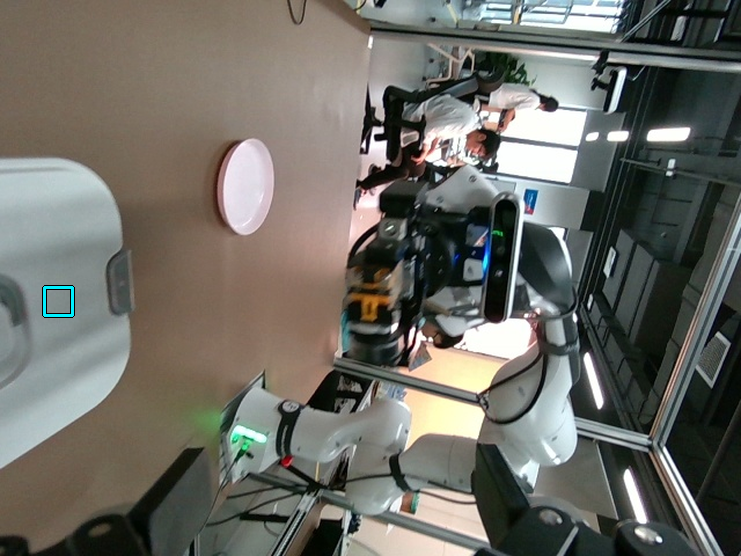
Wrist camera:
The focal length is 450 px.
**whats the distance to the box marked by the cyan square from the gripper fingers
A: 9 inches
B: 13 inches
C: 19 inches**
B

